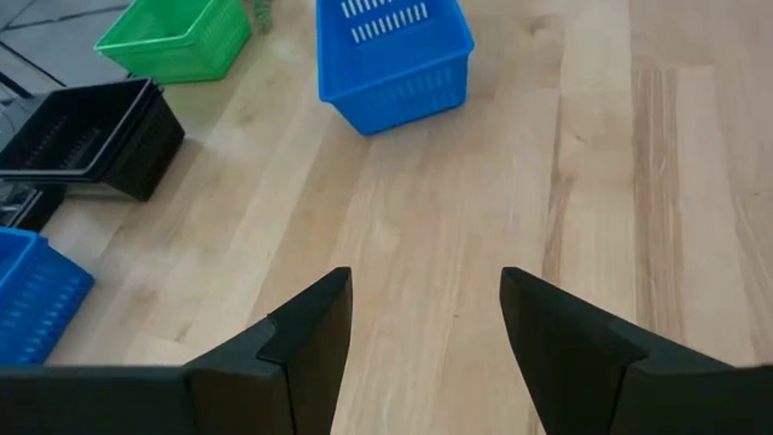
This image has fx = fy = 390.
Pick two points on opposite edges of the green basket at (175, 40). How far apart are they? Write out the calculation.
Physical size: about 16.3 cm
Opposite edges: (99, 41), (244, 41)
Size in the image = 244 - 99 = 145 px
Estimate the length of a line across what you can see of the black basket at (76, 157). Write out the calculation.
Physical size: about 15.8 cm
Opposite edges: (19, 129), (180, 142)
Size in the image = sqrt((180 - 19)^2 + (142 - 129)^2) = 162 px
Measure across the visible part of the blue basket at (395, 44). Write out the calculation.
Physical size: about 11.2 cm
Opposite edges: (319, 67), (466, 67)
Size in the image = 466 - 319 = 147 px
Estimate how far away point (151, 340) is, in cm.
28.6
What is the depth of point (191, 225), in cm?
33.8
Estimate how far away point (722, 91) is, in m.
0.252
